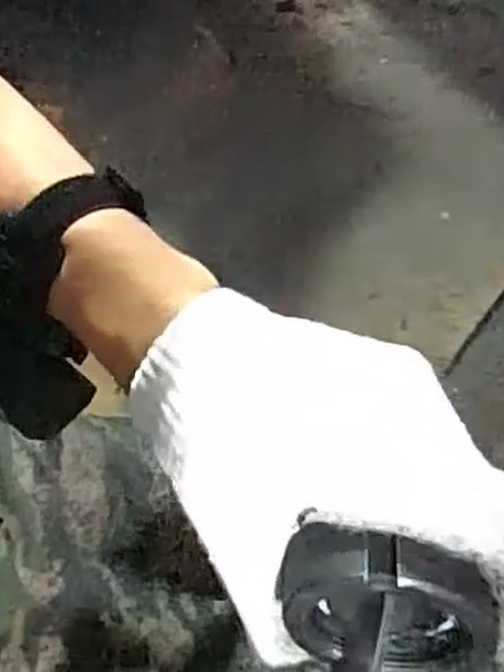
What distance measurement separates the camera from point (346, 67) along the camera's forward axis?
4.924 ft

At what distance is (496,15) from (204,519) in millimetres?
1594

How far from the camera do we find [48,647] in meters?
0.477

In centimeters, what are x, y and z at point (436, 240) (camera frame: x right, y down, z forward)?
(29.4, -16.5, 134.1)

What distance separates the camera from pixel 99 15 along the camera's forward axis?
1606 millimetres

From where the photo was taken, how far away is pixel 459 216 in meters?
1.364

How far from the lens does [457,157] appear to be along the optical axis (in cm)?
141.9

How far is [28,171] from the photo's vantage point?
31.3 centimetres

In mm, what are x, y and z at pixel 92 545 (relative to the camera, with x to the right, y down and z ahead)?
(-102, 128, 513)

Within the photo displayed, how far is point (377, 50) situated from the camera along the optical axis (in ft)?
4.906

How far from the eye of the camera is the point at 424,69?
1.489 m

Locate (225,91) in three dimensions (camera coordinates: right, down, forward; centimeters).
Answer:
(-5.4, -49.3, 154.3)

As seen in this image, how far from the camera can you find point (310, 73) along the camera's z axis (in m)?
1.518

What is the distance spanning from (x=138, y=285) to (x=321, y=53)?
1.359 meters
